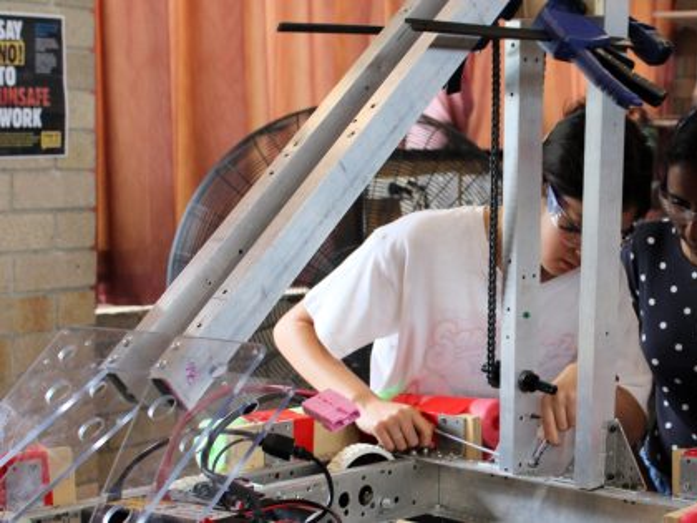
Can you estimate how wide the metal extrusion beam near x=521, y=246 actually is? Use m. 0.05 m
What's the real length of the metal extrusion beam near x=521, y=246, longest dimension? Use m. 0.59 m
Is it the metal extrusion beam near x=521, y=246 or the girl in polka dot shirt near x=692, y=299 that's closer to the camera? The metal extrusion beam
